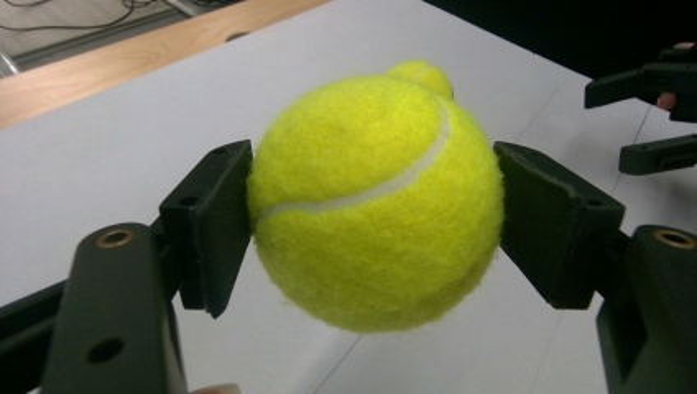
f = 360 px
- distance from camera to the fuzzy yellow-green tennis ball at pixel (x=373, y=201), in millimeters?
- 76 mm.
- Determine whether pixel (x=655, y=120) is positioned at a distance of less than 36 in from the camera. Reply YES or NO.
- YES.
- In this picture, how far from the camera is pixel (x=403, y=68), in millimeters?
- 284 mm.
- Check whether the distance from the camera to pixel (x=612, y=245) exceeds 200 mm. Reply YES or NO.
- NO.
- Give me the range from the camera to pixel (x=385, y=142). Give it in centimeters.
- 7.9 cm.
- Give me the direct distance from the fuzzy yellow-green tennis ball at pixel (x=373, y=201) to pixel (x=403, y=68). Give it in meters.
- 0.235 m.
